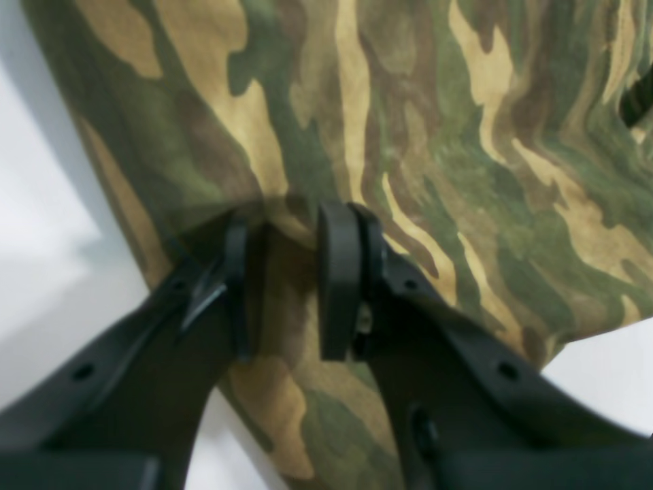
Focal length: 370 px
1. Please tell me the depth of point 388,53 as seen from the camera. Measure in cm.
12.8
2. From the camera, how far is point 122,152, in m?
0.091
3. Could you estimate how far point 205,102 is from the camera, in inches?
3.9
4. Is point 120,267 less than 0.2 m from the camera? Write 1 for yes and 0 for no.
1
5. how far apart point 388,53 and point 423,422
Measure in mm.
114
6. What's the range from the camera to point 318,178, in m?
0.120
